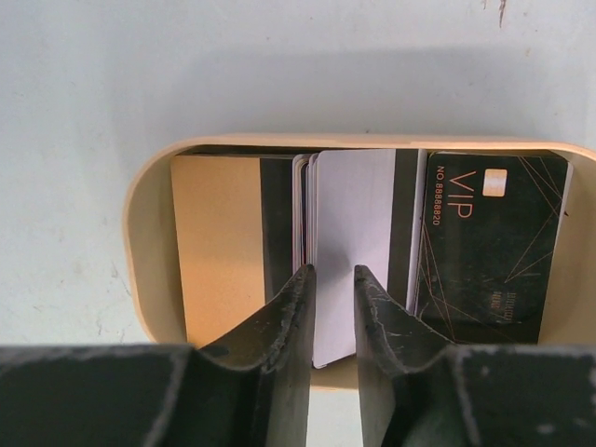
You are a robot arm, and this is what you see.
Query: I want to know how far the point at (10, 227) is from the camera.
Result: 22.8 cm
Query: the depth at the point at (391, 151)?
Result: 15.6 cm
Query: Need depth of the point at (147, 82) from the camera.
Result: 19.1 cm
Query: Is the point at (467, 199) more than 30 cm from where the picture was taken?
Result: Nope
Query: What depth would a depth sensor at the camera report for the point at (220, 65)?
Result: 18.2 cm
